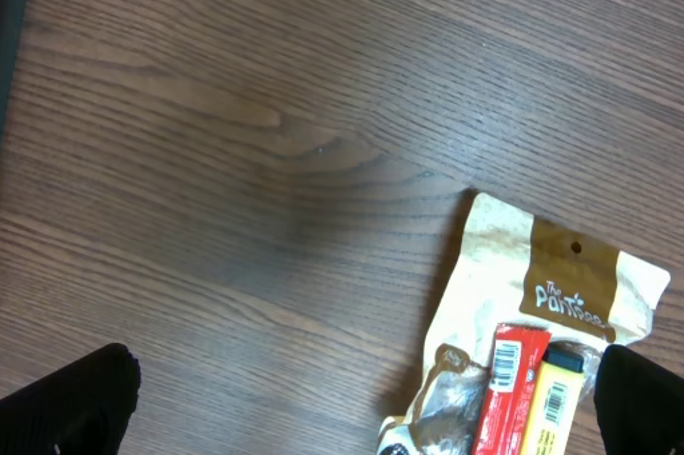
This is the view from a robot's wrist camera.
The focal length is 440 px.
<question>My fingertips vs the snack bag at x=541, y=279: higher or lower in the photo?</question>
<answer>lower</answer>
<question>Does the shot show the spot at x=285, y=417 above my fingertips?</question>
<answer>no</answer>
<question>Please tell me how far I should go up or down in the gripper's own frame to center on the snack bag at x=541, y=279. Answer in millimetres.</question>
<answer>77 down</answer>
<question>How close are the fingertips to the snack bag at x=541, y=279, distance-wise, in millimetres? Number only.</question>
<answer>200</answer>
